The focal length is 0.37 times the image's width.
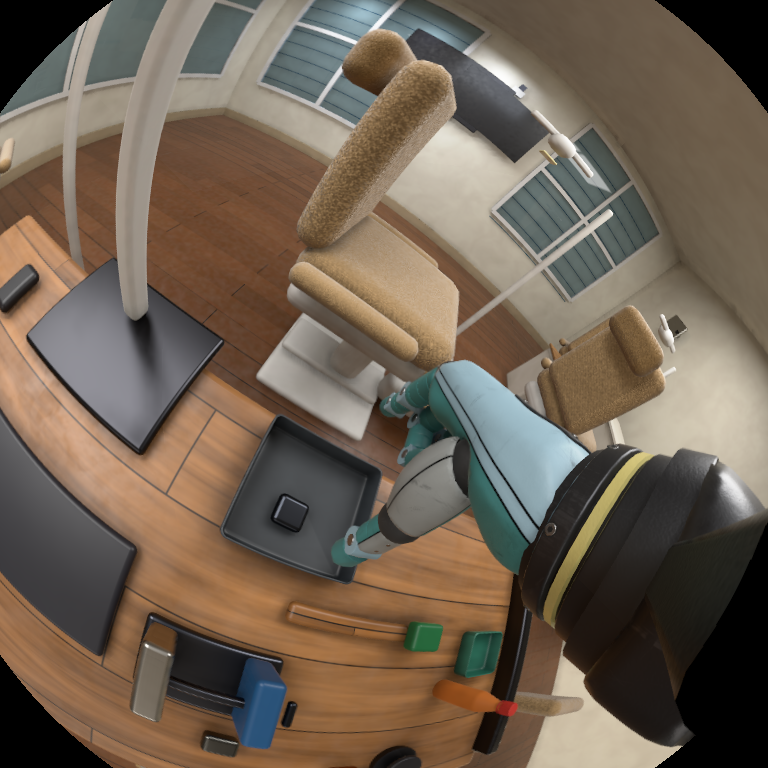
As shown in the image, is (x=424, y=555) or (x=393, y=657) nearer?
(x=393, y=657)

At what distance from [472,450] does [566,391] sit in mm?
1825

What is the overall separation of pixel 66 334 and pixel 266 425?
0.36 metres

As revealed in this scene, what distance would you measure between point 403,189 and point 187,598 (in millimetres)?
4265

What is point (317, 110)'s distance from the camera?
8.248 ft

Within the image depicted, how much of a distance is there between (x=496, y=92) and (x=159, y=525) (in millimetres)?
4202

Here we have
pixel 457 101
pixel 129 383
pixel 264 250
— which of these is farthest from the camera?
pixel 457 101

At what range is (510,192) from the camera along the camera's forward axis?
2.85 metres

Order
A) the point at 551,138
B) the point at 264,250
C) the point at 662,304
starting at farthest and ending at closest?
1. the point at 662,304
2. the point at 264,250
3. the point at 551,138

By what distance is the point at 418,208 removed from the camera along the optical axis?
3426 mm

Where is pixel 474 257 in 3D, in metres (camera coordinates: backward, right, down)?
(-3.759, 1.338, -1.870)

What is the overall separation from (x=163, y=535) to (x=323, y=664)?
277 millimetres

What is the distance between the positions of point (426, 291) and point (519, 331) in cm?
359.6

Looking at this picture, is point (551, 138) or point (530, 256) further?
point (530, 256)

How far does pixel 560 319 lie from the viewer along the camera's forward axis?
13.218 feet

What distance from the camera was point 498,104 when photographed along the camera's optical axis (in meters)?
1.95

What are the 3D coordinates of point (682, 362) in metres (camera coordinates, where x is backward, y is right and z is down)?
(-2.082, 3.676, -0.265)

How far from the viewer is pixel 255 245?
172.5 cm

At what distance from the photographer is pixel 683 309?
2.23 meters

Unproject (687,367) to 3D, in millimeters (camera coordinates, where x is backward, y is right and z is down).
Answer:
(-1995, 3665, -199)

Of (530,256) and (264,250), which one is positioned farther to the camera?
(530,256)

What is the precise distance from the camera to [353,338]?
106.1 cm

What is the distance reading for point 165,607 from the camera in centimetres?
18.8
